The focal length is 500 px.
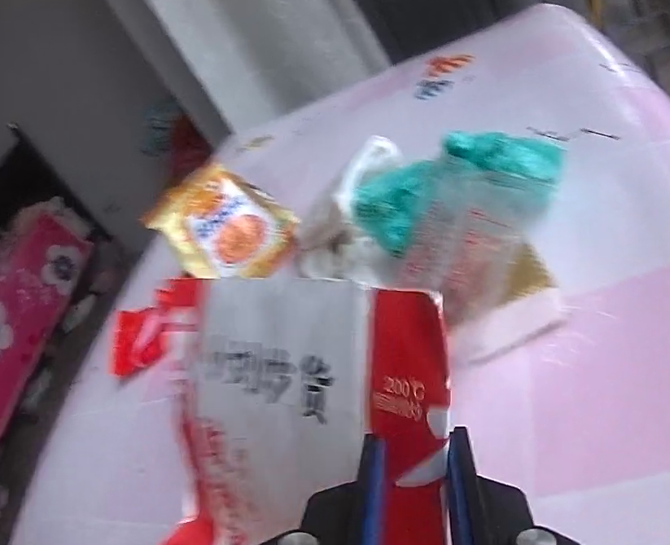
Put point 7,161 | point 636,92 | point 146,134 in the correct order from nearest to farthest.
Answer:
1. point 636,92
2. point 146,134
3. point 7,161

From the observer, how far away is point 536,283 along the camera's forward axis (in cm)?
19.7

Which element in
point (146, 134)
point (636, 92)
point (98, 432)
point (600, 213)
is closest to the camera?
point (600, 213)

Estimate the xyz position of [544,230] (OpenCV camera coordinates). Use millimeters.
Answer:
(114, -25, 259)

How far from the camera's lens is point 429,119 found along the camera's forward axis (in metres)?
0.457

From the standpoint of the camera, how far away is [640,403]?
0.520 ft

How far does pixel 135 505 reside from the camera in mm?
283

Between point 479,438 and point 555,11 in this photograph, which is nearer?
point 479,438

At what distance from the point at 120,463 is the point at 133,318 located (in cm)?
13.8

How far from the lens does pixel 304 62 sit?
100.1 cm

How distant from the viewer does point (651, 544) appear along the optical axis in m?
0.120

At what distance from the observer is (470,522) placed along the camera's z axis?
77 mm

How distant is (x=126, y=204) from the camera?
223.7 cm

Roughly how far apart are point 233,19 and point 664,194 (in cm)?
95.3

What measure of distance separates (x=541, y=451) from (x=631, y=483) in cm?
3.9

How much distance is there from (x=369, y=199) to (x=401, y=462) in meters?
0.188

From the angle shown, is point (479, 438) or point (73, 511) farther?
point (73, 511)

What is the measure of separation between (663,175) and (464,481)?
0.775 ft

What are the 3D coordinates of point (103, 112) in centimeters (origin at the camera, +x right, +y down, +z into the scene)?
(-100.6, -69.8, 192.0)

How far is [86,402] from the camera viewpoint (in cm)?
42.7

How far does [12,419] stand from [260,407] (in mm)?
2272

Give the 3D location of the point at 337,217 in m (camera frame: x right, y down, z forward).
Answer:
(0.001, -0.031, 0.283)

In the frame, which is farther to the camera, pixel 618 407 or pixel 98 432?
pixel 98 432
